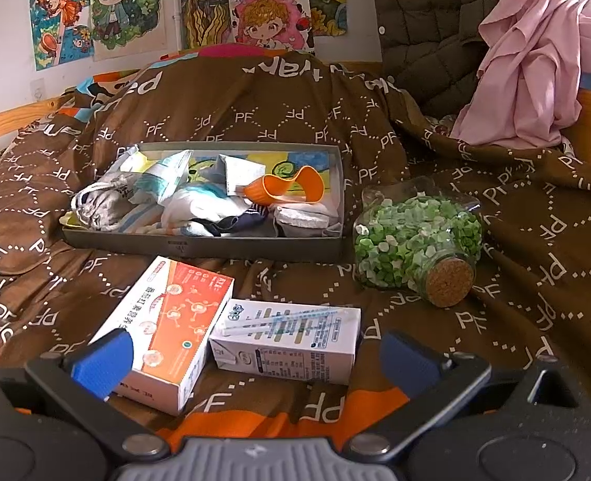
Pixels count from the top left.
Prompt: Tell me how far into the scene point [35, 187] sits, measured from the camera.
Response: Roughly 48.9 centimetres

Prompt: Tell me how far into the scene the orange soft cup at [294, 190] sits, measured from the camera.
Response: Roughly 45.7 centimetres

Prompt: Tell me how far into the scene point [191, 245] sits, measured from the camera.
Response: Roughly 41.5 centimetres

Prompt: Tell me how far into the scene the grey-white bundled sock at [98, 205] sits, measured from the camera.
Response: Roughly 43.5 centimetres

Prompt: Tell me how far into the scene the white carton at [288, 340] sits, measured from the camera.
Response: Roughly 27.6 centimetres

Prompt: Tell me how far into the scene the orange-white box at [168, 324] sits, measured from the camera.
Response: Roughly 27.1 centimetres

